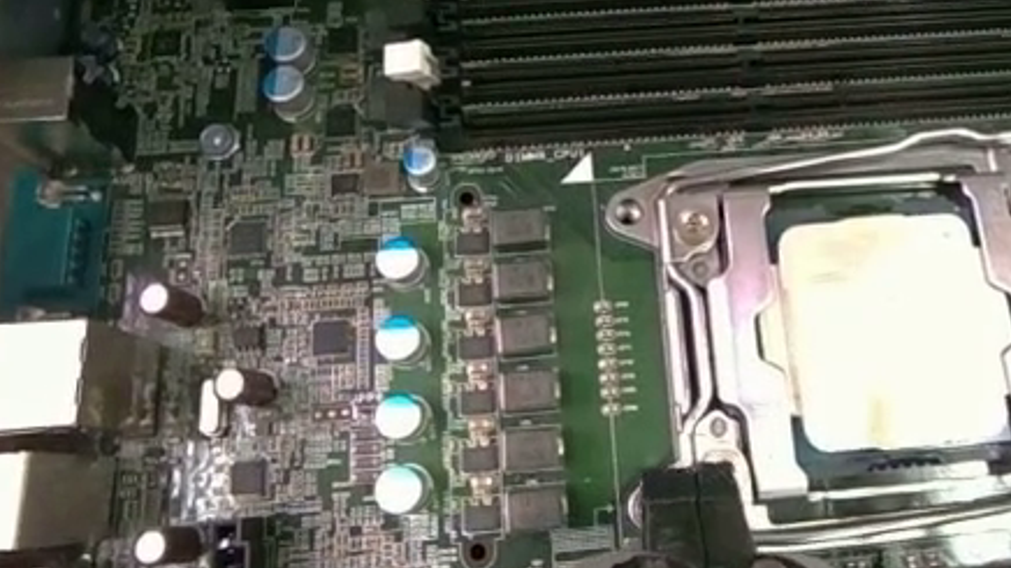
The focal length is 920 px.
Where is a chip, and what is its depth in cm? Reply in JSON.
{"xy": [534, 508], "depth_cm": 16.0}
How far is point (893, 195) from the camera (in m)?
0.188
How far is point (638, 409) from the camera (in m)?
0.173
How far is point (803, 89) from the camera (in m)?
0.196
